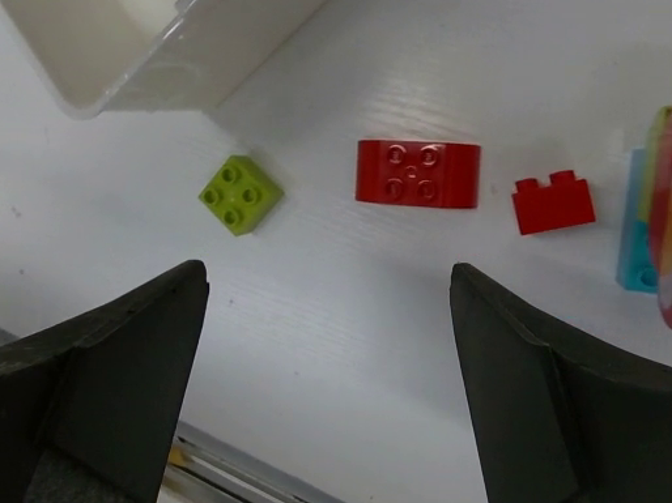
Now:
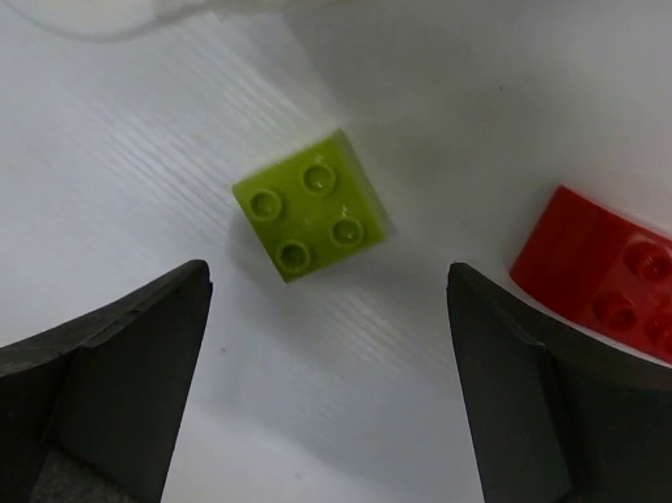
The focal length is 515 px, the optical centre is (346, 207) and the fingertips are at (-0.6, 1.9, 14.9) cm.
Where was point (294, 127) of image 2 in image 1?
[218, 159]
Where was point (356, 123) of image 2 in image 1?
[250, 150]
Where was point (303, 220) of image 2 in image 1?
[230, 198]
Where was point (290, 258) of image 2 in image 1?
[229, 219]
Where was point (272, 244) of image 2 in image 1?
[219, 215]
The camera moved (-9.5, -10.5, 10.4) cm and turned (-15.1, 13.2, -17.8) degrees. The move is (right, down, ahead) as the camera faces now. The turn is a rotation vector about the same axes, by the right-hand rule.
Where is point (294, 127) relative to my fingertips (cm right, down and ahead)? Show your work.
In image 1: (218, 159)
Lens distortion: small
With the camera's turn undone = (218, 159) rotated by (15.1, -13.2, 17.8) degrees = (116, -59)
Shift in y = -59 - 127 = -186 px
Pixels from centre = -59 - 207 = -266 px
Depth = (focal length · move down - pixels from centre · move ahead) / shift = (515 · (-10.5) - (-266) · 10.4) / (-186) = (-5407.5 - (-2766.4)) / (-186) = -2641.1 / (-186) = 14.2 cm
Right of the camera = (x - centre x) · depth / focal length = (294 - 346) · 14.2 / 515 = -1.4 cm
Down from the camera = (y - centre y) · depth / focal length = (127 - 207) · 14.2 / 515 = -2.2 cm
Offset = (right, down, depth) - fingertips = (-1.4, -2.2, 14.2) - (-0.6, 1.9, 14.9) = (-0.8, -4.1, -0.7) cm
Would closing now pinch that exact spot? no
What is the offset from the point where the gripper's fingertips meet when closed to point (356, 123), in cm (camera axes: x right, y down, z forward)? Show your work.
In image 1: (250, 150)
Lens distortion: small
With the camera's turn undone = (250, 150) rotated by (15.1, -13.2, 17.8) degrees = (157, -55)
Shift in x = 157 - 356 = -199 px
Pixels from centre = 157 - 346 = -189 px
Depth = (focal length · move right - pixels from centre · move ahead) / shift = (515 · (-9.5) - (-189) · 10.4) / (-199) = (-4892.5 - (-1965.6)) / (-199) = -2926.9 / (-199) = 14.7 cm
Right of the camera = (x - centre x) · depth / focal length = (356 - 346) · 14.7 / 515 = 0.3 cm
Down from the camera = (y - centre y) · depth / focal length = (123 - 207) · 14.7 / 515 = -2.4 cm
Offset = (right, down, depth) - fingertips = (0.3, -2.4, 14.7) - (-0.6, 1.9, 14.9) = (0.9, -4.3, -0.2) cm
Would closing now pinch that exact spot? no
